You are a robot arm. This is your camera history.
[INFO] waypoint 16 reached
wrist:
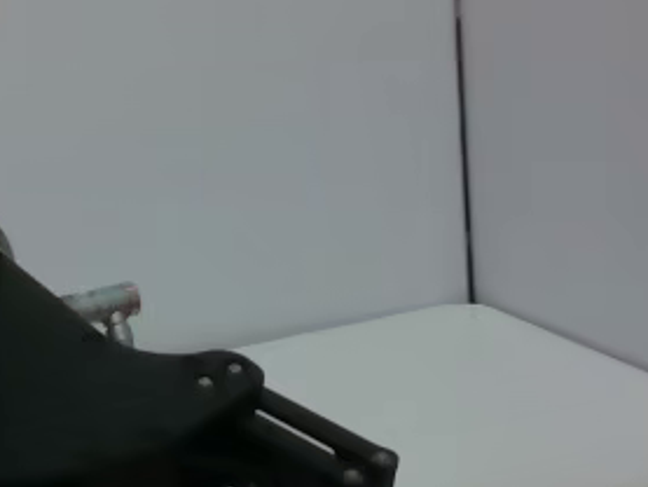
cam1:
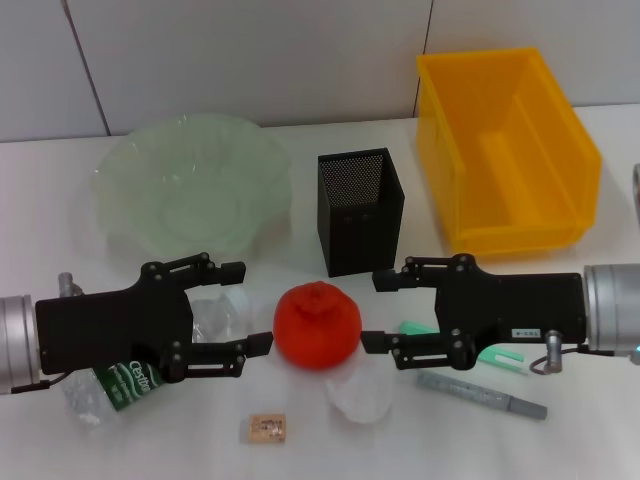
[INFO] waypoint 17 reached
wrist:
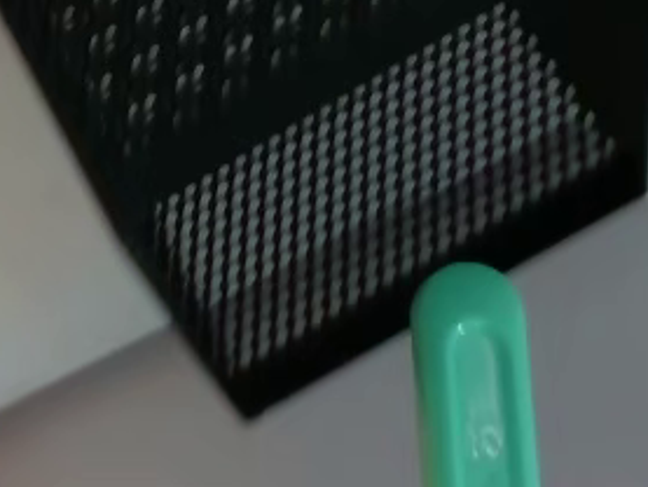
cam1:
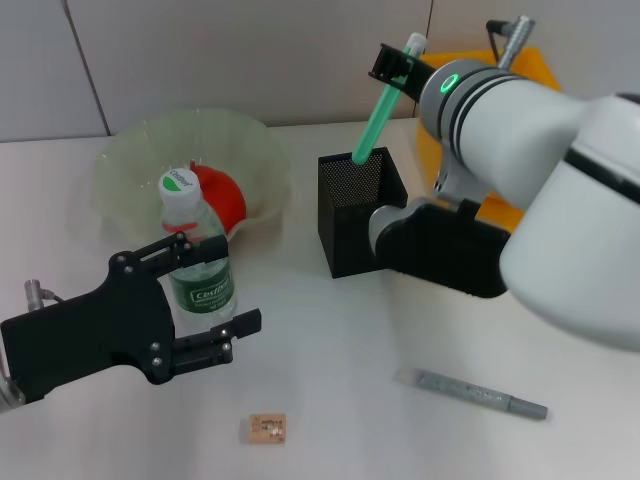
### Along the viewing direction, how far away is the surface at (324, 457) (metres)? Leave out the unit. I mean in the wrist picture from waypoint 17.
0.398

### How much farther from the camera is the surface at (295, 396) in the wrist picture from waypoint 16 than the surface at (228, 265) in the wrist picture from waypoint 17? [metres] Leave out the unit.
0.575

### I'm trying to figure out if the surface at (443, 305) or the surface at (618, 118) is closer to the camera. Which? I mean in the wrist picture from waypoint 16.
surface at (618, 118)

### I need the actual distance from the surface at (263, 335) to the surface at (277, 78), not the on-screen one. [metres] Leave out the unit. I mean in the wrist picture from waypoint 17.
0.070

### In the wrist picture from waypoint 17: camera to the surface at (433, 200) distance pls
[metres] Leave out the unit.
0.229

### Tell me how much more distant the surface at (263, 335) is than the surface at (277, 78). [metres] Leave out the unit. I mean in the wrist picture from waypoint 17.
0.061

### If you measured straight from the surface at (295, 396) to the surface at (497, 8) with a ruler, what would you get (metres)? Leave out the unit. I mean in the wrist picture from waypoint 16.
0.261

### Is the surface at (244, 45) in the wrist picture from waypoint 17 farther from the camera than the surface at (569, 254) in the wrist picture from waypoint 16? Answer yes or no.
no

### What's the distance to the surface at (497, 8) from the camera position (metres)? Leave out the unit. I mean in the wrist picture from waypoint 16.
0.863

